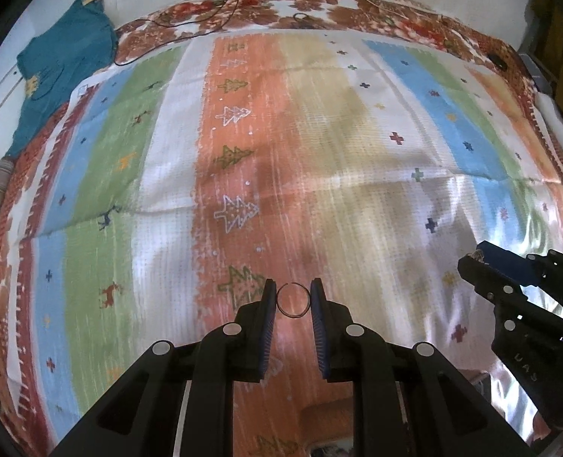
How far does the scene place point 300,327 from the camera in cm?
17.3

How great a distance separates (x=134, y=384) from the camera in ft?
0.153

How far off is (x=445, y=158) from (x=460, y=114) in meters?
0.158

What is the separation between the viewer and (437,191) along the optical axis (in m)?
0.211

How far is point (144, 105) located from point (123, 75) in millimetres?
205

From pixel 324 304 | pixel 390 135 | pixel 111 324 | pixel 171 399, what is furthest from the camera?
pixel 390 135

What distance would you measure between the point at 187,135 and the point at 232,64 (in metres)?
0.171

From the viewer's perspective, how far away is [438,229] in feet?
0.650

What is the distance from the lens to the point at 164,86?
0.940ft

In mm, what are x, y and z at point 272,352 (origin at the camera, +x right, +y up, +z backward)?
(-8, -97, -163)

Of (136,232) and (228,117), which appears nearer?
(136,232)

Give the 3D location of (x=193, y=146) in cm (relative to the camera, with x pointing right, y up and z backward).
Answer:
(-10.1, 9.3, -23.8)

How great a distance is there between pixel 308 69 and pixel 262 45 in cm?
12.9

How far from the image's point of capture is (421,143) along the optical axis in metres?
0.238

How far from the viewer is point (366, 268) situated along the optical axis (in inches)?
7.43

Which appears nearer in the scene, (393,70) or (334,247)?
(334,247)

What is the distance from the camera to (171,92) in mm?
279
